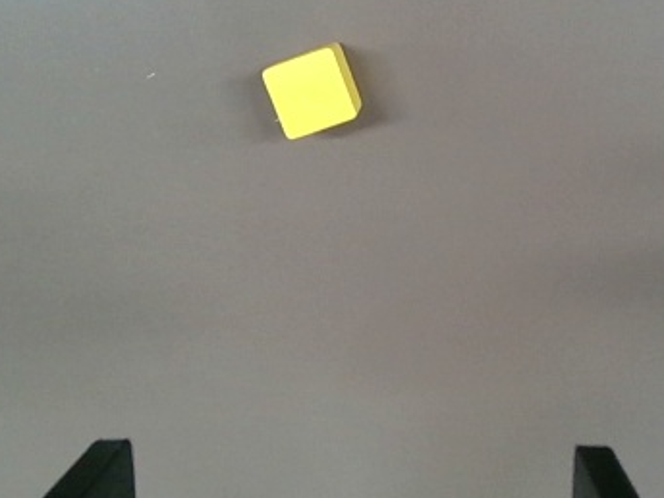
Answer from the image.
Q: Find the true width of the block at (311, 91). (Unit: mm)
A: 58 mm
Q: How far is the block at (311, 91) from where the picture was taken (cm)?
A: 48.9 cm
